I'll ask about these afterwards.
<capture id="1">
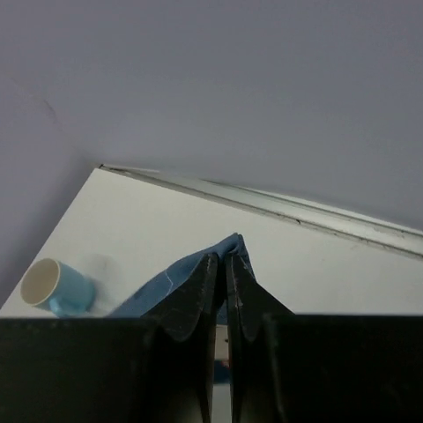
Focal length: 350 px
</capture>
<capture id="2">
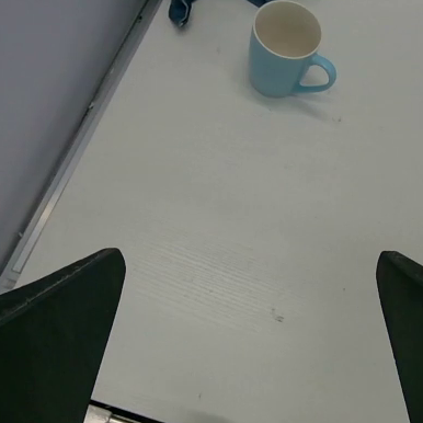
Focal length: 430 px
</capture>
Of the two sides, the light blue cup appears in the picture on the right.
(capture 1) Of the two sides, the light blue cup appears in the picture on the left.
